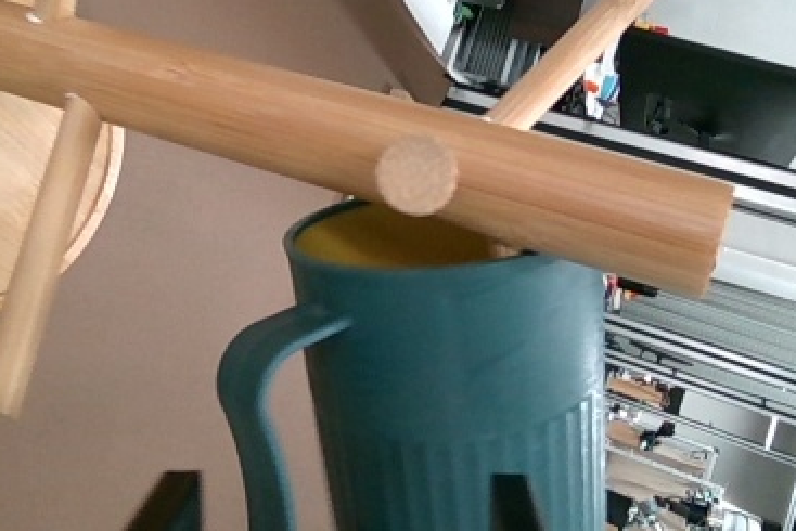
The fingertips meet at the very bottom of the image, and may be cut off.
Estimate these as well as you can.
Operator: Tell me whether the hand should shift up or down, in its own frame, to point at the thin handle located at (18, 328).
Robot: Go up.
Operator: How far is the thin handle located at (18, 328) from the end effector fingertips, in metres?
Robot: roughly 0.082 metres
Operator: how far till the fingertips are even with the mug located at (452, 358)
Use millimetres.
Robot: 19 millimetres more.
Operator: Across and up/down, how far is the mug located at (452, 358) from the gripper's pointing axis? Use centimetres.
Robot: Go 2.2 centimetres to the right and 2.6 centimetres up.
